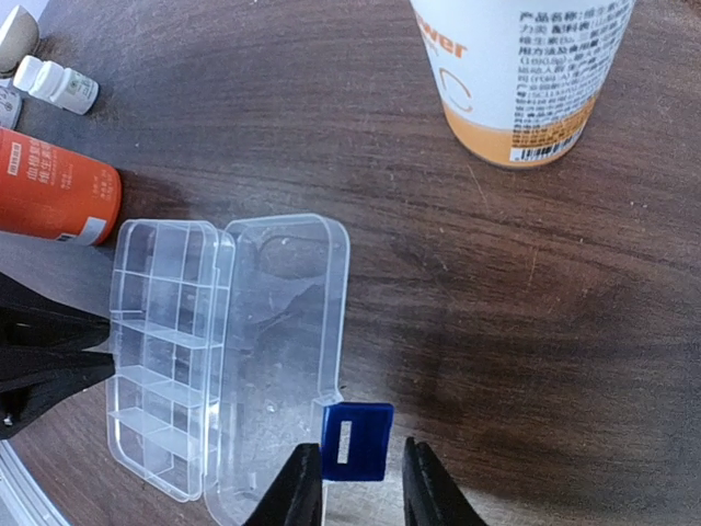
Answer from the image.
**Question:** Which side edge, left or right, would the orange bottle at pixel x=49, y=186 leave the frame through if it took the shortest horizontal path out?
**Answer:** left

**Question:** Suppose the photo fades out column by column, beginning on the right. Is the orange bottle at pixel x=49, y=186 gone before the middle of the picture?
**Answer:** no

